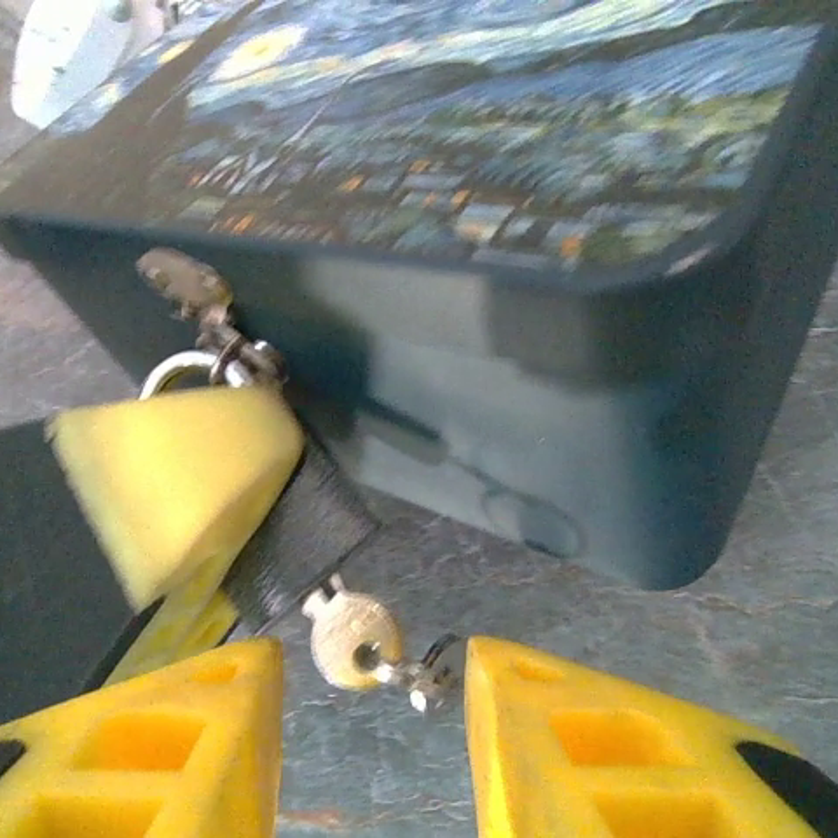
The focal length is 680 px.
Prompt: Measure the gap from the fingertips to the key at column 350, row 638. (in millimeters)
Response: 26 mm

